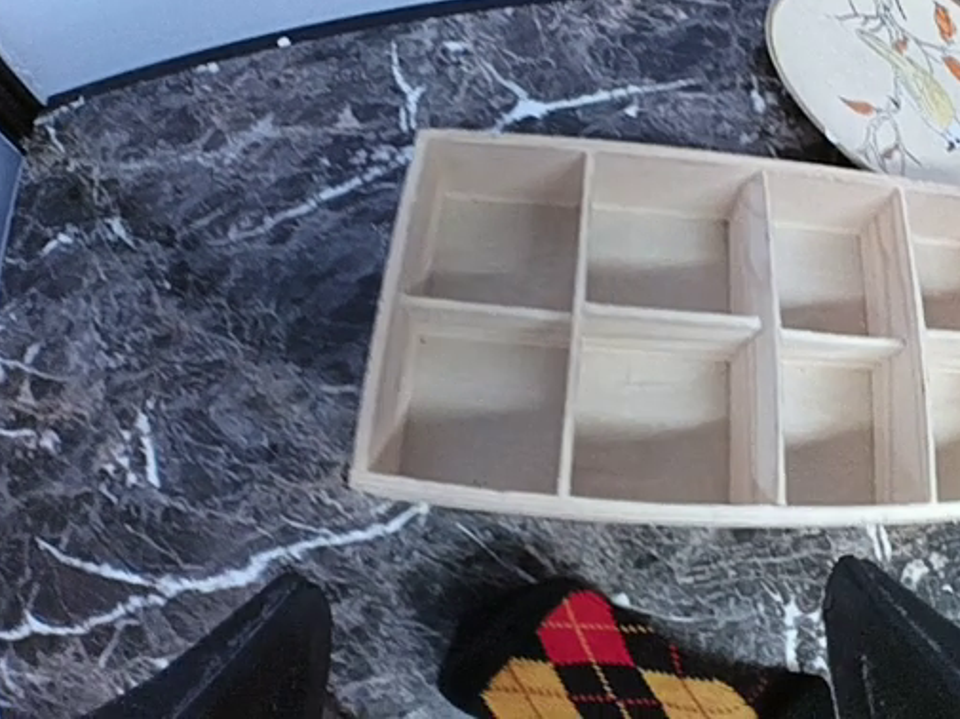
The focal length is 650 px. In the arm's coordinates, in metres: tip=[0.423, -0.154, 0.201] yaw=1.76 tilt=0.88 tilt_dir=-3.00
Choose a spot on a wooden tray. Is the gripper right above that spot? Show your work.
Wooden tray: pixel (628, 333)
Going straight down, the gripper lands at: (555, 583)
Offset right in the picture ≈ 0.031 m
Offset up in the picture ≈ 0.103 m
Picture right, in the arm's axes = (cos(yaw), sin(yaw)) = (cos(1.76), sin(1.76)) = (-0.188, 0.982)
Picture up, in the arm's axes = (-sin(yaw), cos(yaw)) = (-0.982, -0.188)
Move = offset right × picture right + offset up × picture up = 0.031 × (-0.188, 0.982) + 0.103 × (-0.982, -0.188) = (-0.107, 0.011) m
New position = tip + move = (0.423, -0.154) + (-0.107, 0.011) = (0.316, -0.143) m
Length of the move = √((-0.107)² + 0.011²) = 0.108 m
Lined up (within 0.02 m)? 0.108 ≥ 0.02, so no
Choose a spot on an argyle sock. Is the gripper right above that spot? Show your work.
Argyle sock: pixel (552, 651)
Going straight down, the gripper lands at: (555, 583)
Offset right in the picture ≈ -0.002 m
Offset up in the picture ≈ -0.030 m
Picture right, in the arm's axes = (cos(yaw), sin(yaw)) = (cos(1.76), sin(1.76)) = (-0.188, 0.982)
Picture up, in the arm's axes = (-sin(yaw), cos(yaw)) = (-0.982, -0.188)
Move = offset right × picture right + offset up × picture up = -0.002 × (-0.188, 0.982) + (-0.030) × (-0.982, -0.188) = (0.030, 0.004) m
New position = tip + move = (0.423, -0.154) + (0.030, 0.004) = (0.453, -0.150) m
Length of the move = √(0.030² + 0.004²) = 0.030 m
Lined up (within 0.02 m)? 0.030 ≥ 0.02, so no
